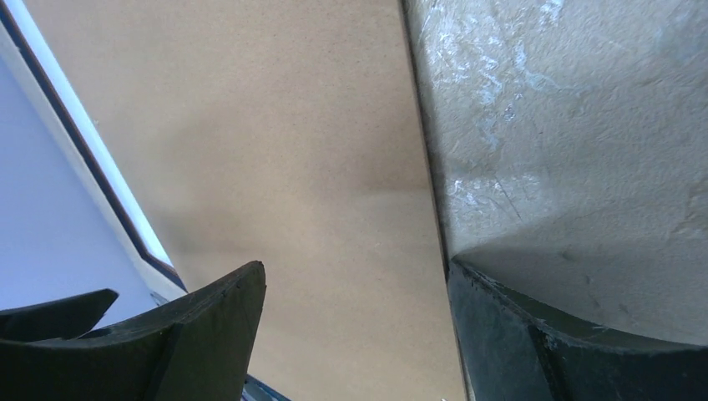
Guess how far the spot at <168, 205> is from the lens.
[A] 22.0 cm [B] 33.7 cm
B
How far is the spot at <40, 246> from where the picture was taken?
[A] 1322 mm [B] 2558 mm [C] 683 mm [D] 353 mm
C
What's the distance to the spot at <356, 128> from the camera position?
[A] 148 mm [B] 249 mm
A
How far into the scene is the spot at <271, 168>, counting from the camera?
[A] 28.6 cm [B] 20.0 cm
B
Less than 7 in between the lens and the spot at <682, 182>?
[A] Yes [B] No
A
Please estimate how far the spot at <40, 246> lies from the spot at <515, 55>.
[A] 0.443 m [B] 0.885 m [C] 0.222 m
B
